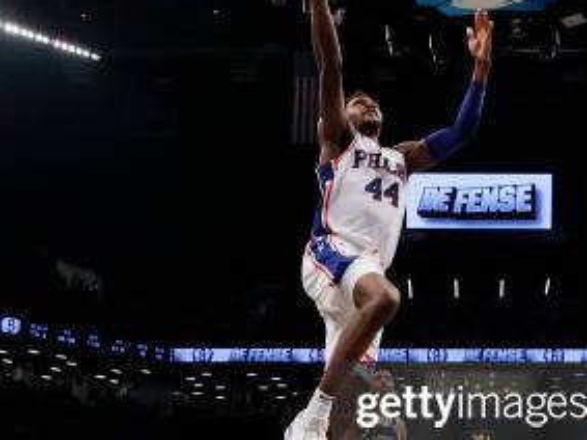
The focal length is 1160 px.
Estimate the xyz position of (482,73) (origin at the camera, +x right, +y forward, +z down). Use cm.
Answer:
(94, 596, -73)

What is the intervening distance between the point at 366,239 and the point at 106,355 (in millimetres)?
25390

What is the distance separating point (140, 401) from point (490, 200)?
1129 cm

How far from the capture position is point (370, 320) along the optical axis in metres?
5.00

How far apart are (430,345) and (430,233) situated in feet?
11.8

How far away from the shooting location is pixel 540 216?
29.3 meters

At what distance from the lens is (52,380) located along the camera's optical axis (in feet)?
101

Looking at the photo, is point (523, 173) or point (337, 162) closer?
point (337, 162)

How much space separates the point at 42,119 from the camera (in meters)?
28.0

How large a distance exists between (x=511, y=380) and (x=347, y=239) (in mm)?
23373

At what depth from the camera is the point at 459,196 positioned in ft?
97.3

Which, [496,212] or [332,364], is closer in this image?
[332,364]

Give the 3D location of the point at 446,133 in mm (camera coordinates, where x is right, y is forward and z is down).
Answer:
(787, 6081, -440)

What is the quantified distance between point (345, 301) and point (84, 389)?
27423 millimetres

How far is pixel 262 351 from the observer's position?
31692 mm

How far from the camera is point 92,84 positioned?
1013 inches

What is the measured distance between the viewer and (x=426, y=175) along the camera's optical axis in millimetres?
29394

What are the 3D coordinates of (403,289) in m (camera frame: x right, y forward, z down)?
(3.19, 34.06, 2.03)

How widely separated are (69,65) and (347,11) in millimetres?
9820

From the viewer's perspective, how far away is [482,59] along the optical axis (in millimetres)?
5978
